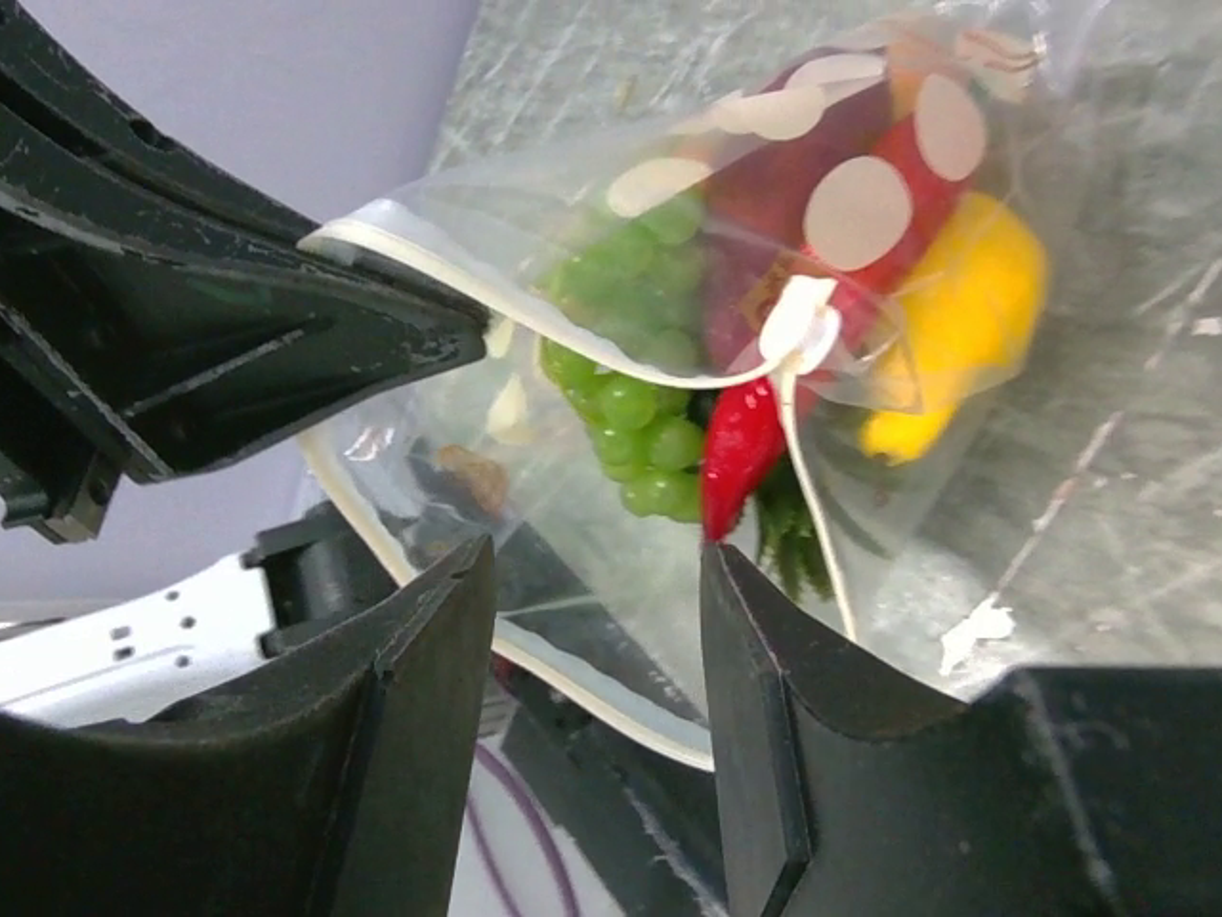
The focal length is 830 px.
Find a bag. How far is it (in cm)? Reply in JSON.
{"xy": [766, 268], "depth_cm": 21.2}
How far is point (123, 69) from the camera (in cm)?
49.8
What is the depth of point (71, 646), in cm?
37.9
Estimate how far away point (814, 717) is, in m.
0.069
